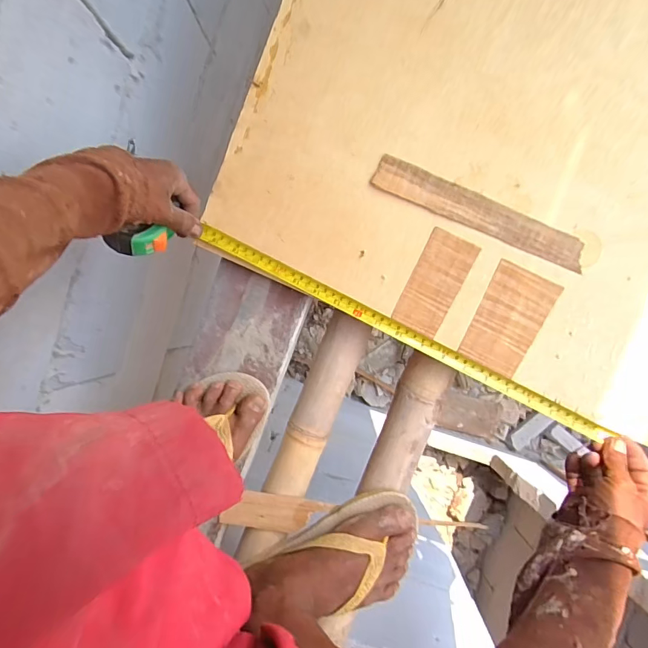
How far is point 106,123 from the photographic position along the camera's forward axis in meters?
0.547

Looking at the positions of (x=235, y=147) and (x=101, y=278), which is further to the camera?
(x=101, y=278)

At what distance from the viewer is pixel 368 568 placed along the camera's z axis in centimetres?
46.0

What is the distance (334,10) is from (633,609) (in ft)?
5.408

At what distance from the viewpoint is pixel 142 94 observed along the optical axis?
599 mm

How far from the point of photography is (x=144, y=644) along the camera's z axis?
0.153m

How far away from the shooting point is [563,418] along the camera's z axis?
456 millimetres

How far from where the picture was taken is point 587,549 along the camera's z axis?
0.384 m

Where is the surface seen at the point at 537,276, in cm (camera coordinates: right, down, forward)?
(22.1, -4.9, 44.9)

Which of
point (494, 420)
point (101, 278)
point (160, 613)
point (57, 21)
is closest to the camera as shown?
point (160, 613)

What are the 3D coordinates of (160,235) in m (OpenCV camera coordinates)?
(-0.174, -0.093, 0.456)

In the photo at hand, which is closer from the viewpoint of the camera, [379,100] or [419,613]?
[379,100]

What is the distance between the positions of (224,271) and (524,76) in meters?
0.368

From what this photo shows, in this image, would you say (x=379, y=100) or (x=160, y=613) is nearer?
(x=160, y=613)

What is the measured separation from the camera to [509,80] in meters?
0.425

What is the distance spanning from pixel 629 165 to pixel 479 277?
17.0 cm

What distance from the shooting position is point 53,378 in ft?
1.931

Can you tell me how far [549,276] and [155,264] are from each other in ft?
2.100

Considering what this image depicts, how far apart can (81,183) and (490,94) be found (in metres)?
0.386

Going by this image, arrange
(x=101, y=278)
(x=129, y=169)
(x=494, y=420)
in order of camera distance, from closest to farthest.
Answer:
(x=129, y=169), (x=101, y=278), (x=494, y=420)

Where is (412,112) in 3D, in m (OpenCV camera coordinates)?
(0.090, -0.215, 0.443)

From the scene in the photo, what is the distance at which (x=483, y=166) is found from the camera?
1.443ft

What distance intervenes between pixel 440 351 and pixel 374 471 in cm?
16.5
